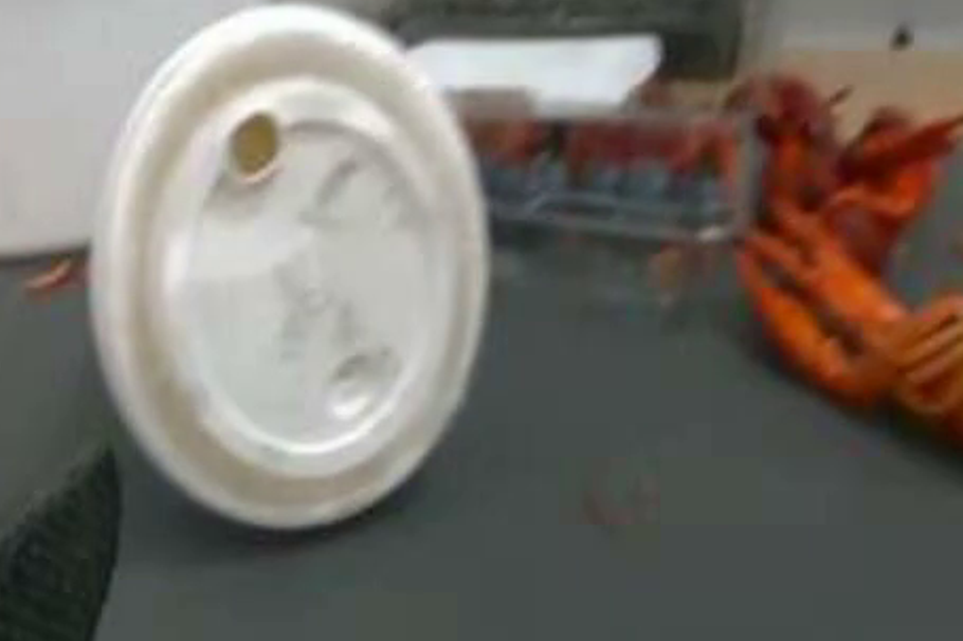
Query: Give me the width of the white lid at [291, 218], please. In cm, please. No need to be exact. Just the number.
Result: 9
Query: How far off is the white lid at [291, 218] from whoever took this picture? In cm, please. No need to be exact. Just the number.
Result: 23
